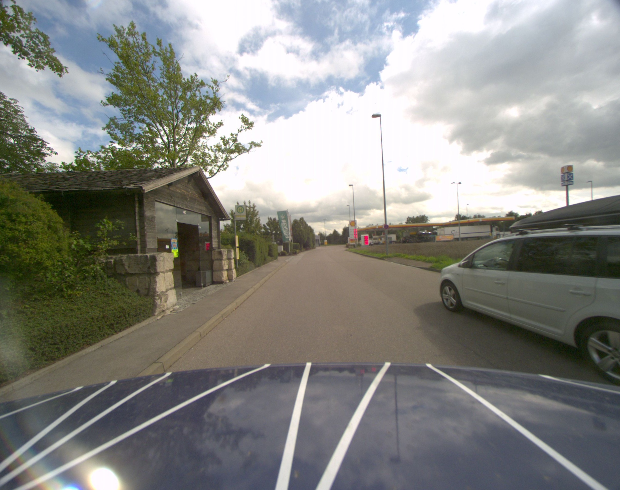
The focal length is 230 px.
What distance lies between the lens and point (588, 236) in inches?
121

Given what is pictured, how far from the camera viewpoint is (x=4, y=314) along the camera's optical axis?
2.71 metres

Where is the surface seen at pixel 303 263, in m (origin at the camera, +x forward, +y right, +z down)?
(19.83, -0.53, 1.55)

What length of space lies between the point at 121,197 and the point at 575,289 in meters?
6.97

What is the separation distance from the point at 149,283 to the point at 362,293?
5.90m

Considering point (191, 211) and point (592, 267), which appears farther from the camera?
point (191, 211)

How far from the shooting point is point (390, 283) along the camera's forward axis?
9.38 meters

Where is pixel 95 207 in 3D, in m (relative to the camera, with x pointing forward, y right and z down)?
(4.82, -4.43, -0.77)

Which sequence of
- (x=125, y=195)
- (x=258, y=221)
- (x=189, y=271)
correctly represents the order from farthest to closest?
(x=258, y=221)
(x=189, y=271)
(x=125, y=195)

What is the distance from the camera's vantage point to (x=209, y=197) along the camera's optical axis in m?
8.05

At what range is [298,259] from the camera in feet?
79.4

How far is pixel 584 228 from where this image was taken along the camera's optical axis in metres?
3.13

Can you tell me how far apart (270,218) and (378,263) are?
100ft

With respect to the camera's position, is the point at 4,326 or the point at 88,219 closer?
the point at 4,326

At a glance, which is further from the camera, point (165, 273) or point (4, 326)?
point (165, 273)

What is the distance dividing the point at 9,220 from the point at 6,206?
1.69ft

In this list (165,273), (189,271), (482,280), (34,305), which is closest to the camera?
(34,305)

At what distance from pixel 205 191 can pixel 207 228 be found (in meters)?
1.85

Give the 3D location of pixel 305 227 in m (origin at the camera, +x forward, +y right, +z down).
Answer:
(50.22, -0.97, -3.67)

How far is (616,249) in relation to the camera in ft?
8.06

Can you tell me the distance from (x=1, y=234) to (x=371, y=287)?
27.6 ft

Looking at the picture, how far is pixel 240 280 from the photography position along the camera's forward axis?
10.2 m

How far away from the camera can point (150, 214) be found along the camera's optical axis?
5316 millimetres
